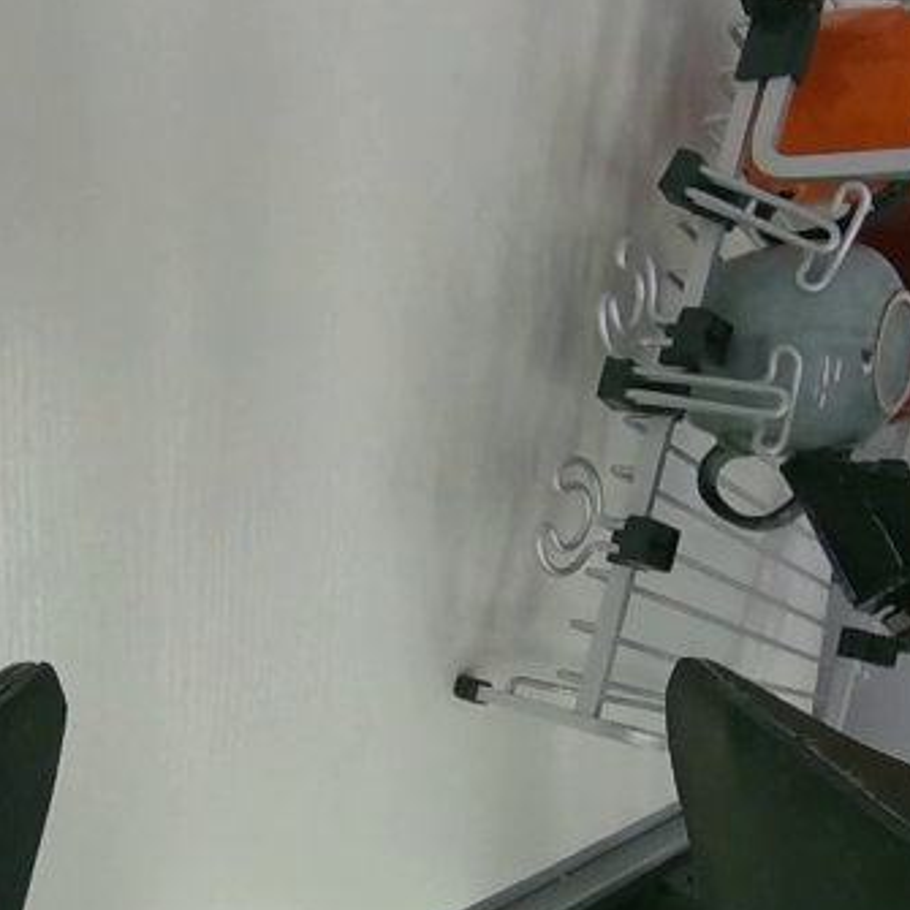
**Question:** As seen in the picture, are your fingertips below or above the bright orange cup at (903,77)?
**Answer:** below

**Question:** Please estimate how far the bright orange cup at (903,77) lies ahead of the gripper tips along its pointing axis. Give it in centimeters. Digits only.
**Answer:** 37.0

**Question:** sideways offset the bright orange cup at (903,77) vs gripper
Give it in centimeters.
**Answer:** right 23.3

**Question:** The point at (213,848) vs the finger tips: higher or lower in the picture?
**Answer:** lower

